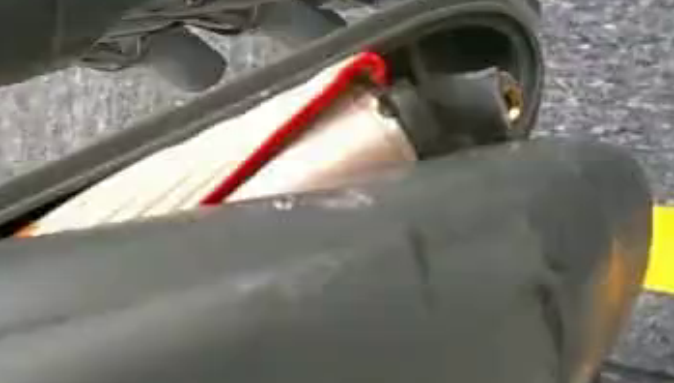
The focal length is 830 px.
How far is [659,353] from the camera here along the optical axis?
0.524m

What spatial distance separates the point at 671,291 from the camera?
51.8 centimetres

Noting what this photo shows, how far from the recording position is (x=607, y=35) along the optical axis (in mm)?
528

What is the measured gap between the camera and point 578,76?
540mm

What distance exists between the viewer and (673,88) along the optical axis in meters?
0.510
